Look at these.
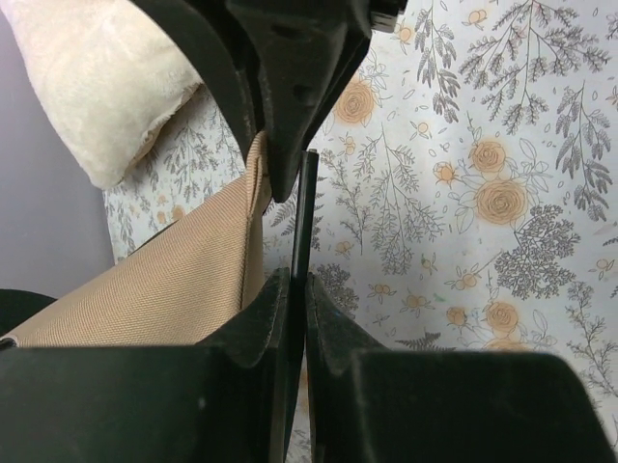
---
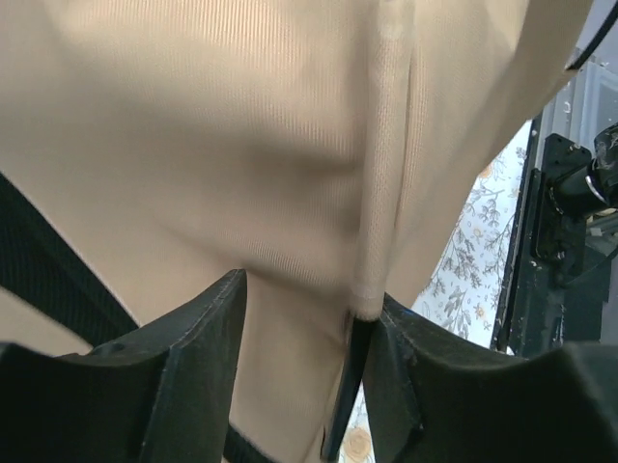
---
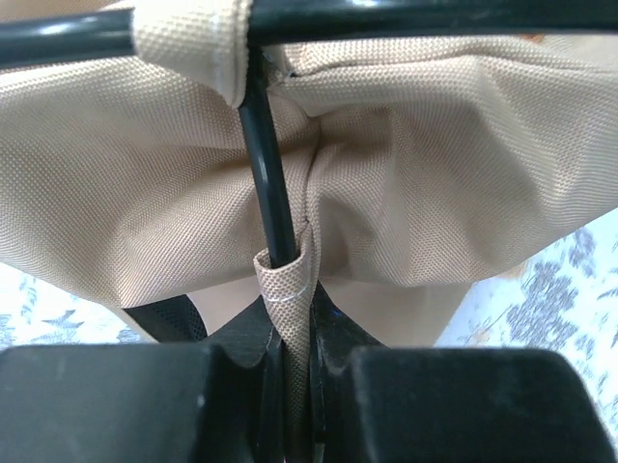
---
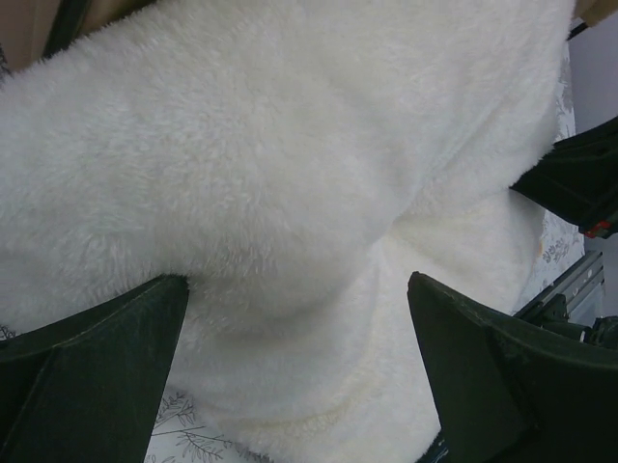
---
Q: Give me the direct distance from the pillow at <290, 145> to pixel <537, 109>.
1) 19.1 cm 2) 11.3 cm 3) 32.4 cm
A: 1)
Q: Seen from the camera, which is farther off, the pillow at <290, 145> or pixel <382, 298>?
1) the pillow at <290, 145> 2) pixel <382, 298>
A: 2)
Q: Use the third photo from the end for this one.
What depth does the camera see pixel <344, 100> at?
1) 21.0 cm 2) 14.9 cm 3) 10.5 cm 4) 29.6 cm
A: 3)
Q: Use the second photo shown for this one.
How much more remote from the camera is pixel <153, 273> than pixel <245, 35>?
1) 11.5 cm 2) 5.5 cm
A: 2)
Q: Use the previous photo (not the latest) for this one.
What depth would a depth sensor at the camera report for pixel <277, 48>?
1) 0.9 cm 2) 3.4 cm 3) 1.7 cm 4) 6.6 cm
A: 4)
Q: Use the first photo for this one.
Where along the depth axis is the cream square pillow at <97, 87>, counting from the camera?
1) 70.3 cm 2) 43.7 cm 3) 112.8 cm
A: 2)
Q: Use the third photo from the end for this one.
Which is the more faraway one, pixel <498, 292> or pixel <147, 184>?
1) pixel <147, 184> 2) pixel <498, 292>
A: 2)
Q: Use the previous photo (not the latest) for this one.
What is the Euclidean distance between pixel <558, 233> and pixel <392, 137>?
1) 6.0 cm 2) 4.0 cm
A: 1)
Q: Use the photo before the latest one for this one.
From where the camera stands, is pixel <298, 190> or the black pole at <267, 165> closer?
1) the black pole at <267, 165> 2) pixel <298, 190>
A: 1)
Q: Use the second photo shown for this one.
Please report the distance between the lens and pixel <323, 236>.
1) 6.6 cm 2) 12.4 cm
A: 2)
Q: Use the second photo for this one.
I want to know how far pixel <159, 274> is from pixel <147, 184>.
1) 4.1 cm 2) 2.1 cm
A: 1)
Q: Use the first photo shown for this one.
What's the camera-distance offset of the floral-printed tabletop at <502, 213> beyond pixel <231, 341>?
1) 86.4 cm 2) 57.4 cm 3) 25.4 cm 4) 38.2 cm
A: 3)
